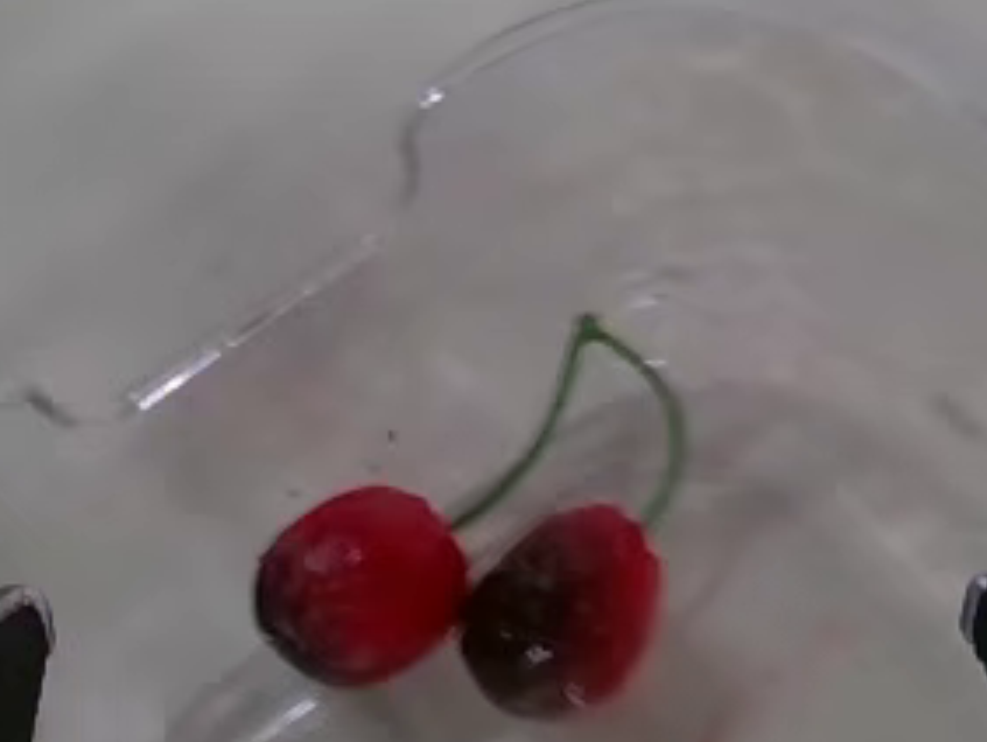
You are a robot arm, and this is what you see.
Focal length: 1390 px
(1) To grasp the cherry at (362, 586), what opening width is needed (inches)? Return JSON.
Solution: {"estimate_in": 1}
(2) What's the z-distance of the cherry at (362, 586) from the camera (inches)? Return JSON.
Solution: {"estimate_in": 7}
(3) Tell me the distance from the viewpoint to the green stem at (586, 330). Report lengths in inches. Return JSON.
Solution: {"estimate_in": 9}
